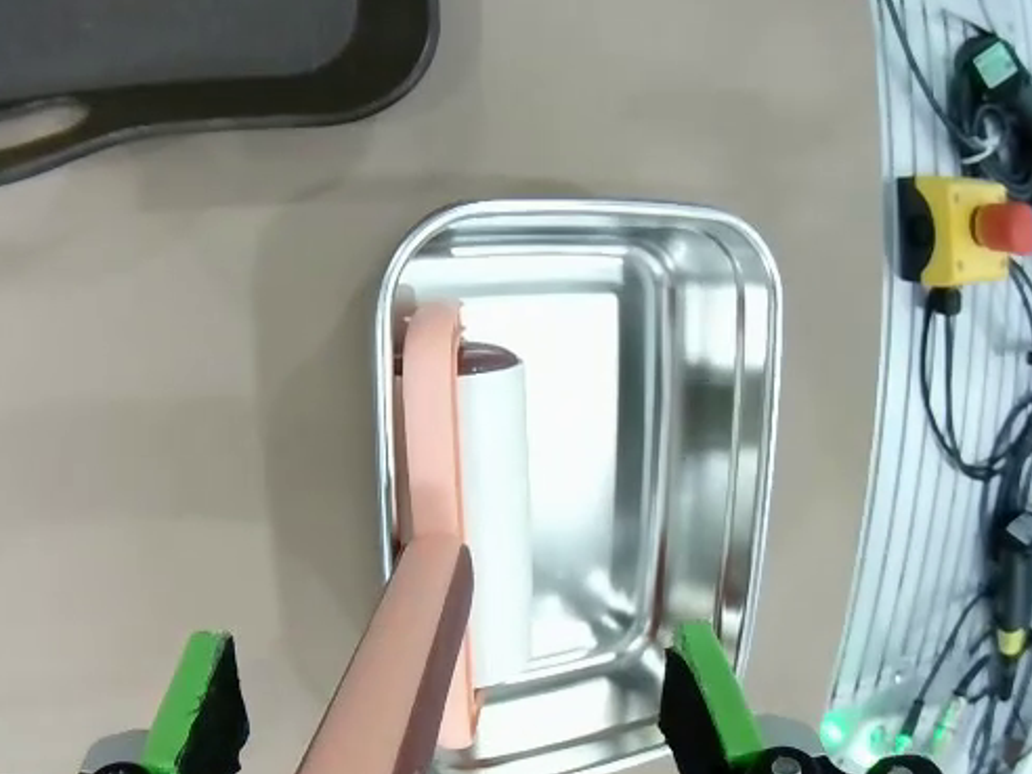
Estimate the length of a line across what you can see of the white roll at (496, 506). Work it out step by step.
True size: about 10.4 cm
Endpoints: (489, 346), (504, 681)
Size in the image = sqrt((504 - 489)^2 + (681 - 346)^2) = 335 px
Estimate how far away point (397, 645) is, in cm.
14.6
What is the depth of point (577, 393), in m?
0.269
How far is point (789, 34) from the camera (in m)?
0.264
